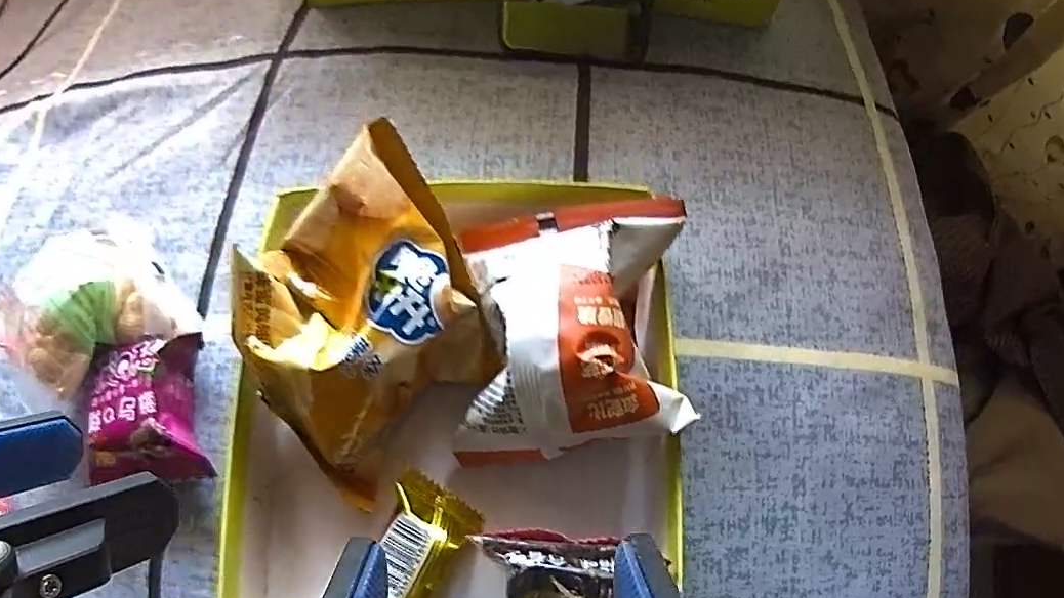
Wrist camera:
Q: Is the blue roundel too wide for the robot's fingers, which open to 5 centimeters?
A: No.
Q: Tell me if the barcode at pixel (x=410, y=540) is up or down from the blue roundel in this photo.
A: Down.
